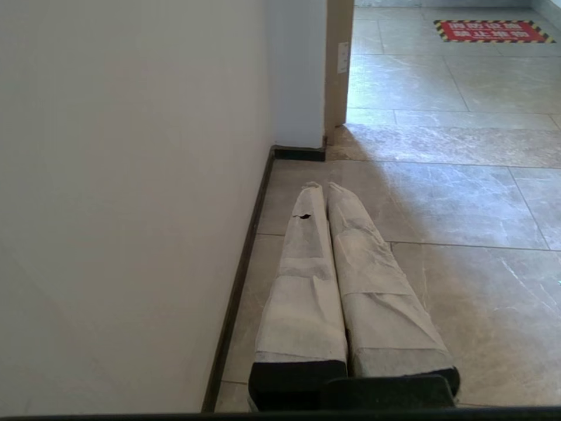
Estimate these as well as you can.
> Give me the range from the camera to point (402, 96). Give it in cm. A rough figure will do. Tell me briefly.
It's 162 centimetres away.
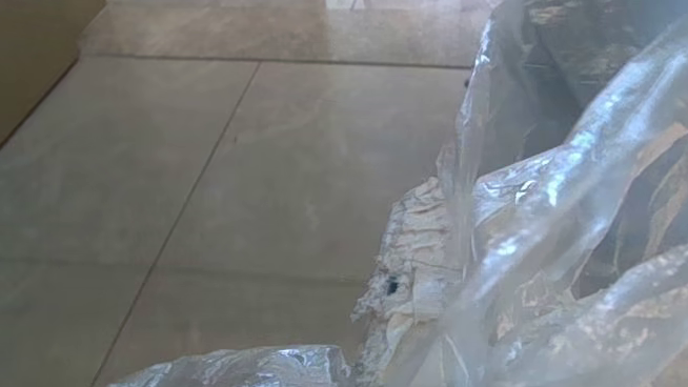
> Give me the range from the camera to point (14, 276). Give it in cm. A rough figure will do. Tell me briefly.
It's 106 centimetres away.
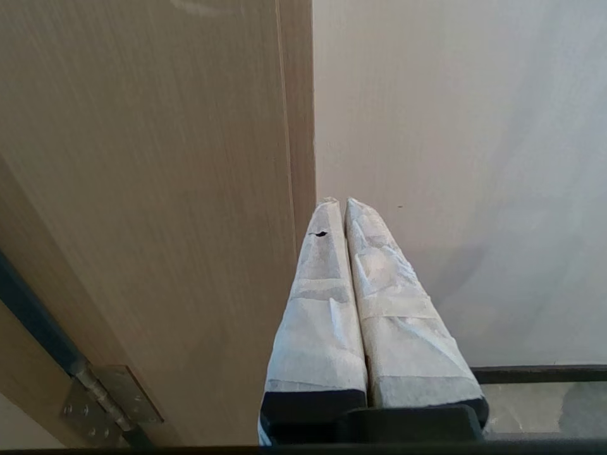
> Give me the range from the camera to point (571, 194). Give it in cm. A rough figure will do. Tell me briefly.
It's 47 centimetres away.
